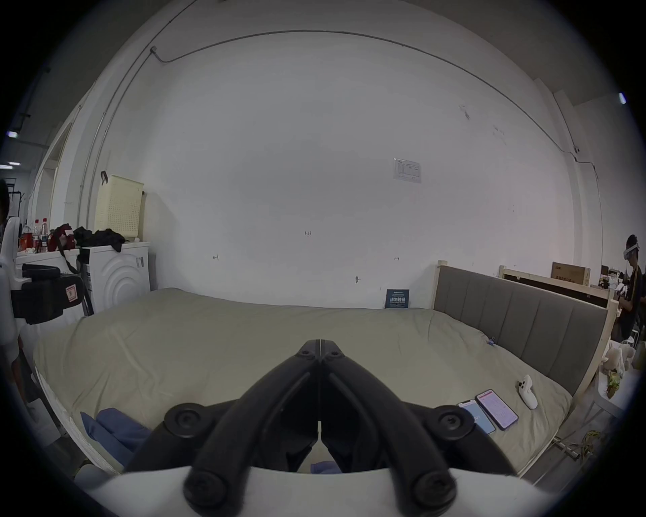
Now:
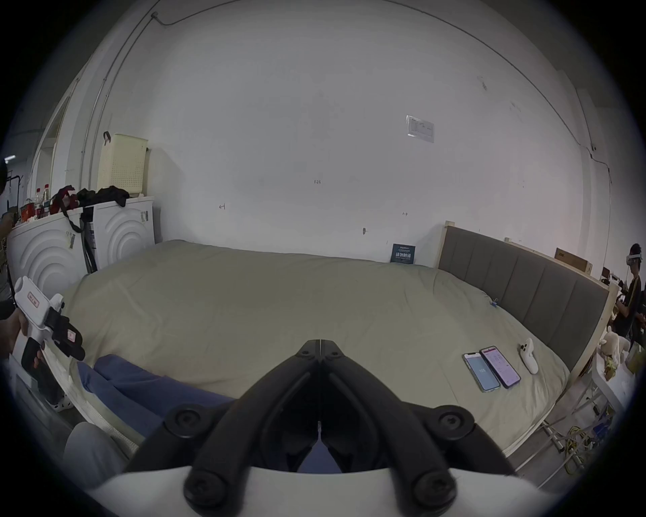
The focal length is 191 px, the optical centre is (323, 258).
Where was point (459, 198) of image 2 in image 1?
[450, 235]
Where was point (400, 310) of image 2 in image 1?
[393, 364]
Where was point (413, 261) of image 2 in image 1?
[407, 305]
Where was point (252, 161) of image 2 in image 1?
[244, 213]
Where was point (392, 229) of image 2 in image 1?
[384, 275]
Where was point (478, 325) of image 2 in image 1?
[474, 369]
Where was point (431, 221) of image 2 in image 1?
[424, 263]
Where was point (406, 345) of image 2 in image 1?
hidden
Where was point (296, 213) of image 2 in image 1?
[288, 265]
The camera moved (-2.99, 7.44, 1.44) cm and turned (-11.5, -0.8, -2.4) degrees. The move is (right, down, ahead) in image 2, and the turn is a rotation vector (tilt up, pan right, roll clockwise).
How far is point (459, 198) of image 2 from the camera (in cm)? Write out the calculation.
In image 1: (450, 235)
Lens distortion: too large to triangulate
Depth by eye ≈ 114.2 cm
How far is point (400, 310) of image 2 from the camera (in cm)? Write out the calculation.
In image 1: (393, 364)
Lens distortion: too large to triangulate
Depth by eye ≈ 62.0 cm
